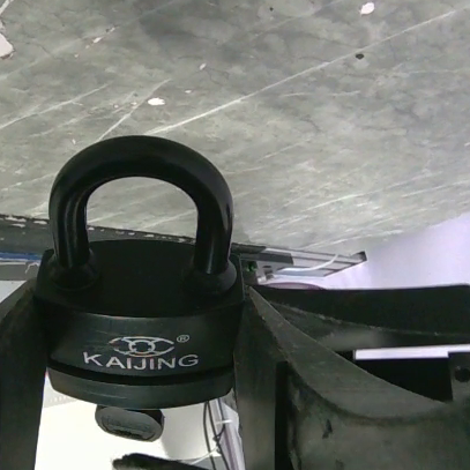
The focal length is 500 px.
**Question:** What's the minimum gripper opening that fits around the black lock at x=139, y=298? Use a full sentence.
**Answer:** For the black lock at x=139, y=298, the width is 52 mm.

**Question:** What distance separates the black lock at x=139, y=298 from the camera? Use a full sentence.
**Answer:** The distance between the lens and the black lock at x=139, y=298 is 122 mm.

